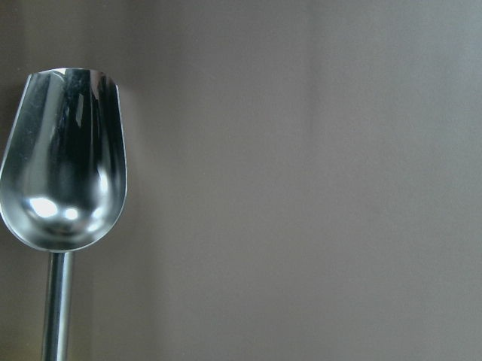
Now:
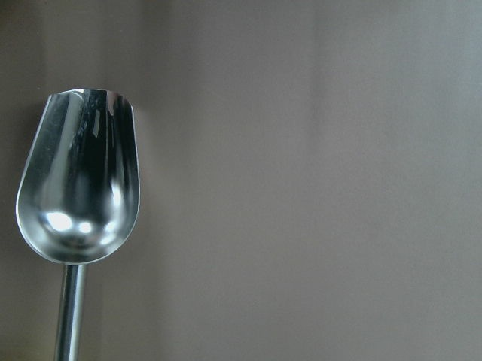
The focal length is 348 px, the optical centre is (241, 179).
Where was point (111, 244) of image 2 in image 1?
[99, 230]
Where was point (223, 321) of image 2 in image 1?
[217, 309]
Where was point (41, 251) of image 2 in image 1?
[24, 238]
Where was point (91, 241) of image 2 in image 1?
[78, 227]
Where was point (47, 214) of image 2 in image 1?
[30, 200]
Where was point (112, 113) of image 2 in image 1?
[96, 95]
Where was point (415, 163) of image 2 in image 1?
[415, 143]
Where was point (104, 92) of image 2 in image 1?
[87, 71]
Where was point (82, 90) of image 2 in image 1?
[64, 70]
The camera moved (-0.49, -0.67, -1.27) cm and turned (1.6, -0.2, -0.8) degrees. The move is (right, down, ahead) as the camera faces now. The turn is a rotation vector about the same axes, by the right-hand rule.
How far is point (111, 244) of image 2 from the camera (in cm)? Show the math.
In image 1: (99, 230)
Lens distortion: small
Without the rotation = (99, 230) rotated by (-1.6, 0.2, 0.8) degrees = (99, 238)
Shift in x = 99 - 111 = -12 px
Pixels from centre = 99 - 241 = -142 px
Depth = (focal length * move right - pixels from centre * move ahead) / shift = (348 * (-0.49) - (-142) * (-1.27)) / (-12) = (-170.52 - 180.34) / (-12) = -350.86 / (-12) = 29.2 cm
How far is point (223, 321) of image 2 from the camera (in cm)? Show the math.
In image 1: (217, 309)
Lens distortion: small
Without the rotation = (217, 309) rotated by (-1.6, 0.2, 0.8) degrees = (216, 320)
Shift in x = 216 - 223 = -7 px, too small to triangulate
Estimated depth: about 33.8 cm
